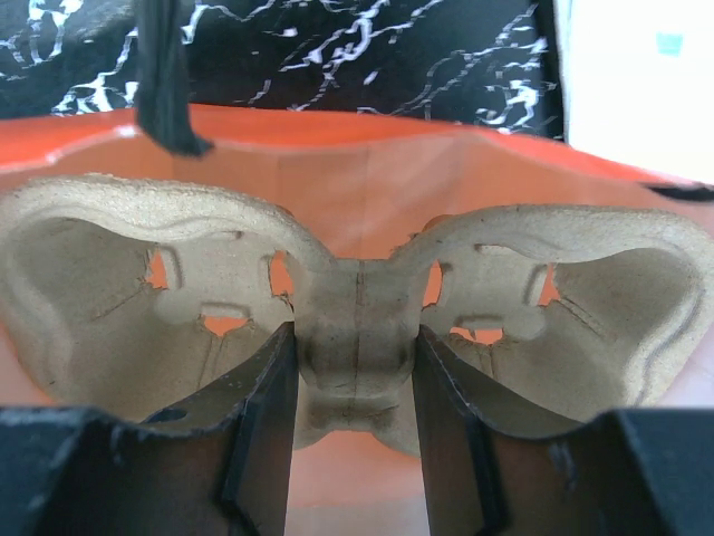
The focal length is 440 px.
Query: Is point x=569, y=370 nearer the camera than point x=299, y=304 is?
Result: No
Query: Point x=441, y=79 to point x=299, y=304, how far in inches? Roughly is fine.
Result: Roughly 10 inches
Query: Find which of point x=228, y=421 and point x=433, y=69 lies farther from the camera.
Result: Point x=433, y=69
